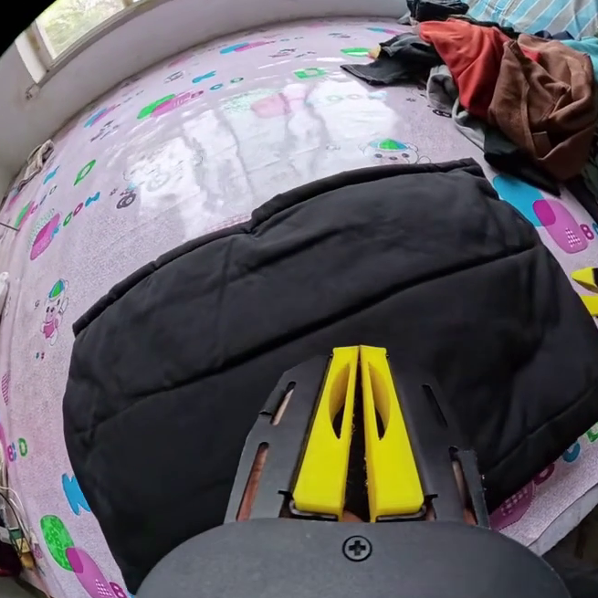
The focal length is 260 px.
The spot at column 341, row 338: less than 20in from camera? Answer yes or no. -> Yes
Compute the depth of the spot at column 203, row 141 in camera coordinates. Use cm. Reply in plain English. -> From the lens, the spot at column 203, row 141 is about 45.7cm away.
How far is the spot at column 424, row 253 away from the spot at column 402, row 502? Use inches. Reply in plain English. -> Measured point to point, the spot at column 424, row 253 and the spot at column 402, row 502 are 7.5in apart.
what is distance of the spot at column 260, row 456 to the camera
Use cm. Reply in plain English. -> The depth of the spot at column 260, row 456 is 7.0cm.
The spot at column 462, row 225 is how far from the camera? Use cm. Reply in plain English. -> The distance from the camera to the spot at column 462, row 225 is 20.4cm.
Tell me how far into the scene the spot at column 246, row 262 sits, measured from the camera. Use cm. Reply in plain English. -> The spot at column 246, row 262 lies at roughly 23.7cm from the camera.
